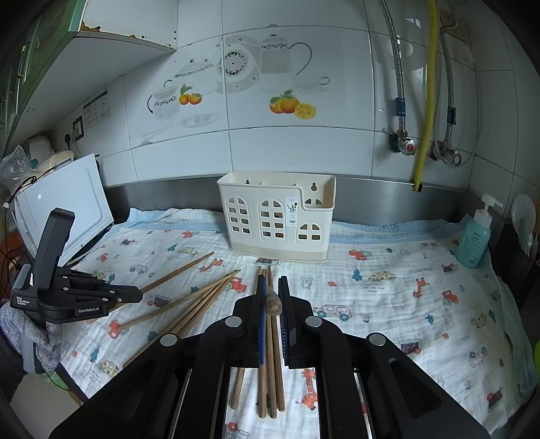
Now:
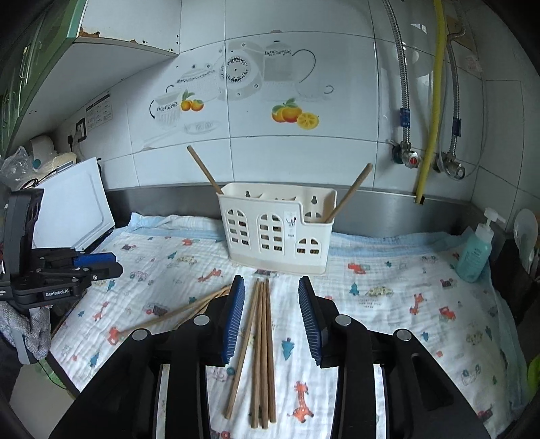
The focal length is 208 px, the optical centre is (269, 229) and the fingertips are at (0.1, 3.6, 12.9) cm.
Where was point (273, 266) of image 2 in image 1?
[274, 254]
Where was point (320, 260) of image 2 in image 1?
[321, 247]
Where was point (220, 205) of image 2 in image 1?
[221, 193]
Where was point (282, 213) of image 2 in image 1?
[283, 199]
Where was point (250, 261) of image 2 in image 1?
[252, 250]
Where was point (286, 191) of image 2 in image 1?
[286, 179]
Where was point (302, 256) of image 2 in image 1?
[304, 242]
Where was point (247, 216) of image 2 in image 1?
[248, 203]
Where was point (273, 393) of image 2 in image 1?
[280, 381]
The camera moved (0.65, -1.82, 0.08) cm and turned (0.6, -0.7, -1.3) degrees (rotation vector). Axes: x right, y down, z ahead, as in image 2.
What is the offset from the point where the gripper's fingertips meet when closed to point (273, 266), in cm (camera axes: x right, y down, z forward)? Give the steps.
In image 1: (274, 254)
Lens distortion: small
Corrected for the turn = (274, 254) rotated by (-0.6, 0.7, 1.3) degrees = (276, 256)
Shift in y = 256 - 266 = -10 px
Pixels from centre = 256 - 229 = 27 px
Depth = (focal length * move down - pixels from centre * move ahead) / shift = (208 * (-1.82) - 27 * 0.08) / (-10) = (-378.56 - 2.16) / (-10) = -380.72 / (-10) = 38.1 cm
Right of the camera = (x - centre x) * depth / focal length = (273 - 269) * 38.1 / 208 = 0.7 cm
Down from the camera = (y - centre y) * depth / focal length = (266 - 229) * 38.1 / 208 = 6.8 cm
Offset = (right, down, depth) - fingertips = (0.7, 6.8, 38.1) - (0.1, 3.6, 12.9) = (0.6, 3.2, 25.2) cm
Would closing now pinch that exact spot? no
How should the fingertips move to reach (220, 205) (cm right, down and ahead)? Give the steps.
In image 1: (221, 193)
Lens distortion: small
Corrected for the turn = (221, 193) rotated by (-0.6, 0.7, 1.3) degrees = (225, 194)
Shift in y = 194 - 205 = -11 px
Pixels from centre = 194 - 229 = -35 px
Depth = (focal length * move down - pixels from centre * move ahead) / shift = (208 * (-1.82) - (-35) * 0.08) / (-11) = (-378.56 - (-2.8)) / (-11) = -375.76 / (-11) = 34.2 cm
Right of the camera: about -8.1 cm
Down from the camera: about -4.1 cm
Offset = (right, down, depth) - fingertips = (-8.1, -4.1, 34.2) - (0.1, 3.6, 12.9) = (-8.2, -7.7, 21.3) cm
Would closing now pinch that exact spot? no
